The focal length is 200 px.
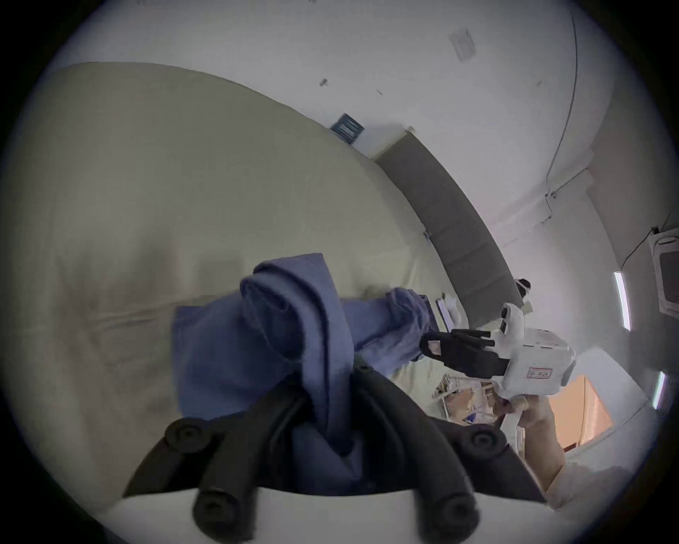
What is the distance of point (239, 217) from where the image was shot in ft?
0.777

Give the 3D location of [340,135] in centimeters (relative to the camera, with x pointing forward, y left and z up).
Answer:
(94.7, -0.2, 76.5)

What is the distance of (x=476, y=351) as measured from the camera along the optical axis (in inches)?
7.65

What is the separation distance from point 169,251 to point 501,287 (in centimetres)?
101.5

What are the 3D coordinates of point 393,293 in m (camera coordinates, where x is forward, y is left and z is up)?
(0.327, -0.089, -0.034)

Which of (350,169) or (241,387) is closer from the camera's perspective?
(241,387)

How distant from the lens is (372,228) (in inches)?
20.73

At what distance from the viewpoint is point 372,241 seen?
48.6cm

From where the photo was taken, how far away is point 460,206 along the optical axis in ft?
2.616

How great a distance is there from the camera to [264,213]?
274 mm

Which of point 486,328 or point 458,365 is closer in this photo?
point 458,365

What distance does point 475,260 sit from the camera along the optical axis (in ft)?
2.477

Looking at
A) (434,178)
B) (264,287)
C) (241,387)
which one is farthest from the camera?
(434,178)

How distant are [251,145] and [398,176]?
0.887m

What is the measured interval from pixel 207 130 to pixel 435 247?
941 mm

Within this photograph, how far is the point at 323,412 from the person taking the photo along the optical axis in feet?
0.256

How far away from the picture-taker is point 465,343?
212mm

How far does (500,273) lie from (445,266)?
26.0 cm

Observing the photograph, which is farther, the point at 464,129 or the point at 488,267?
the point at 464,129

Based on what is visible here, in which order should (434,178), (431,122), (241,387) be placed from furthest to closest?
(431,122)
(434,178)
(241,387)

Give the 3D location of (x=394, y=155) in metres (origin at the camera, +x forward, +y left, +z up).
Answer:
(1.021, -0.318, 0.690)

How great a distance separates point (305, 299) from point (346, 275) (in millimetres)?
248

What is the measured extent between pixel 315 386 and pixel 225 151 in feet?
1.210
